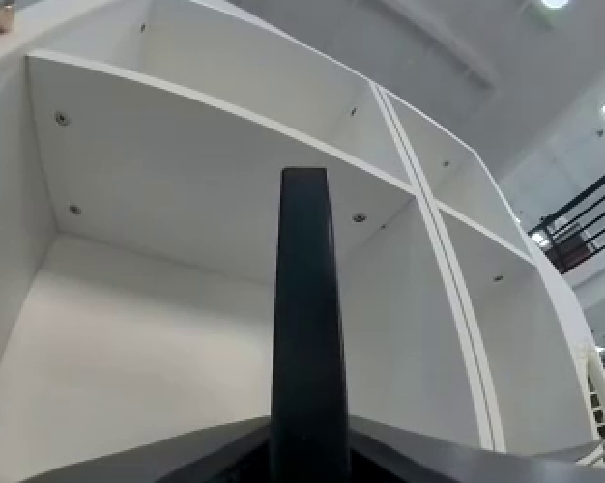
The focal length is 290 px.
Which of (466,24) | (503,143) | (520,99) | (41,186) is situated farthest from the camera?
(503,143)

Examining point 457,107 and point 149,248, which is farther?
point 457,107

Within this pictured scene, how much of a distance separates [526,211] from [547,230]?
1.001 metres

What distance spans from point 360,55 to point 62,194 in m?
4.101

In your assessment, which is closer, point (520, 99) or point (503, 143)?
point (520, 99)

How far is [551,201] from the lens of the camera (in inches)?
148.41

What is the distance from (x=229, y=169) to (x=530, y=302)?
477 mm

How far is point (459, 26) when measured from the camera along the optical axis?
2974 millimetres

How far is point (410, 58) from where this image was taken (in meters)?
3.444

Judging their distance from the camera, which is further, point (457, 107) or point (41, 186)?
point (457, 107)

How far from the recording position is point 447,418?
0.606 feet

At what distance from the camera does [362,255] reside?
14.26 inches

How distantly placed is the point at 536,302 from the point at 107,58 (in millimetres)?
716

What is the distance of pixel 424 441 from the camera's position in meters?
0.072

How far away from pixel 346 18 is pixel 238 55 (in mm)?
3650

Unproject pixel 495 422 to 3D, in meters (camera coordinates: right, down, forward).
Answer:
(0.145, 0.131, 0.169)

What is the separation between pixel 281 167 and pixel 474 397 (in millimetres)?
252

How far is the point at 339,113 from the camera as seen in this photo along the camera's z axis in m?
0.546

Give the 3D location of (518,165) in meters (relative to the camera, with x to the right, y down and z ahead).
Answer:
(3.325, -1.243, 3.892)

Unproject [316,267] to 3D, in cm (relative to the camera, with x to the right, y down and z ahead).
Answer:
(0.4, 0.8, 9.1)

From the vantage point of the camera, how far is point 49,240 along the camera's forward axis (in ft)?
0.999

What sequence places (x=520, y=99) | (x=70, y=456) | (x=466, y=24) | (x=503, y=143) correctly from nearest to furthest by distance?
(x=70, y=456)
(x=466, y=24)
(x=520, y=99)
(x=503, y=143)

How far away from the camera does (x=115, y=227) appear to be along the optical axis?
33.0 cm
